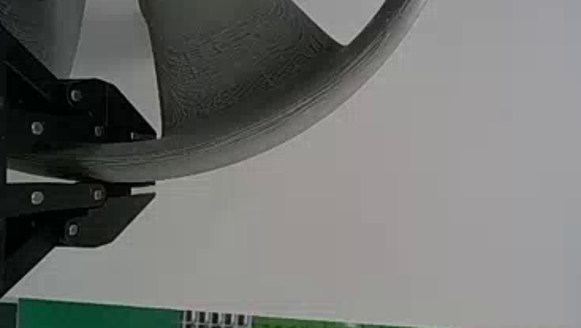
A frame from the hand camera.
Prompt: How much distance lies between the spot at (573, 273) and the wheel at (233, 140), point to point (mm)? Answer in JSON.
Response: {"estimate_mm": 426}

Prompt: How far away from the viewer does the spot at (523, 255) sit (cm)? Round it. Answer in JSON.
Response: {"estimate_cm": 36}

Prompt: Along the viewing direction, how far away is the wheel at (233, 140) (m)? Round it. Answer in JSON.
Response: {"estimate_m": 0.12}

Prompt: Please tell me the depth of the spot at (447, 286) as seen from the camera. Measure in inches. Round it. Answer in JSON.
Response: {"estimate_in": 14}

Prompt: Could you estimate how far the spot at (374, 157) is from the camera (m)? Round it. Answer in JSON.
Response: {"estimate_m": 0.35}

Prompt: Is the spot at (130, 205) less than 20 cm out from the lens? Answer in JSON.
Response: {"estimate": true}

